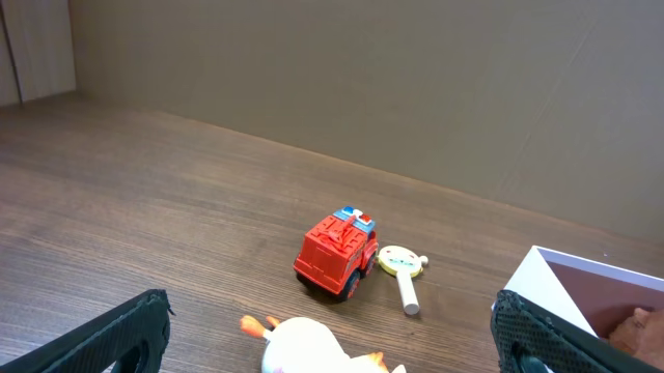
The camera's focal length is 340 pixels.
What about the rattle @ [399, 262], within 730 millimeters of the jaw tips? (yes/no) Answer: yes
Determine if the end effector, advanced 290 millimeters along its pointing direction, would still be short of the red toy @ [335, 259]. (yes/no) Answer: no
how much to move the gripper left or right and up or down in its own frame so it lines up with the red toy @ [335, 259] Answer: right 3 millimeters, down 116 millimeters
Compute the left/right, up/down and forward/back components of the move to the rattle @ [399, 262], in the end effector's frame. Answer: right 77 millimeters, down 177 millimeters, forward 240 millimeters
